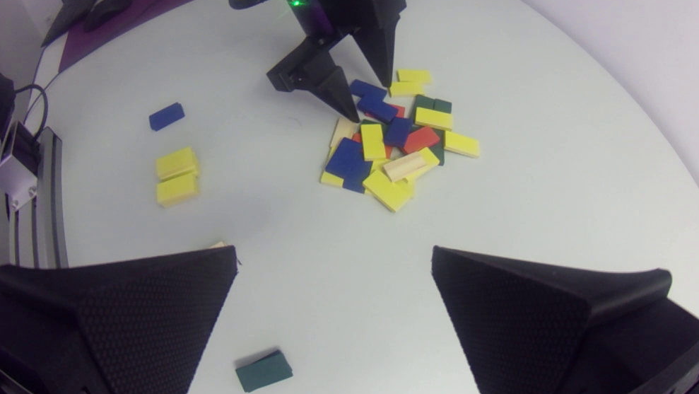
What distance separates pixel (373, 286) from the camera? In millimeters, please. I'd say 267 mm.
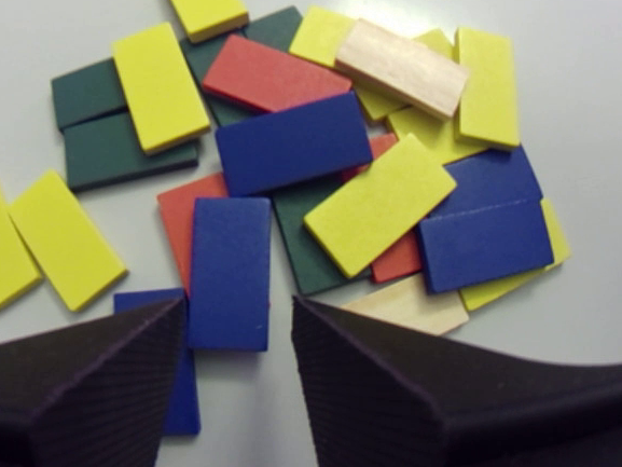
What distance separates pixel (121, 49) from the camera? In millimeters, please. I'd say 142 mm.
